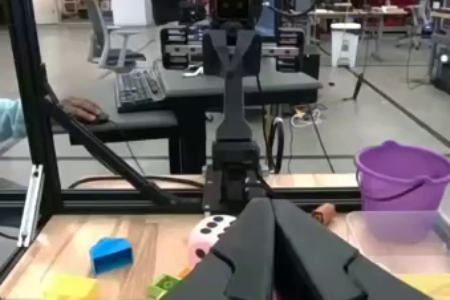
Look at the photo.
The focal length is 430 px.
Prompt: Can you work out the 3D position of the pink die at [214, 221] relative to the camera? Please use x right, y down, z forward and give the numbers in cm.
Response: (-2.9, 12.2, 68.1)

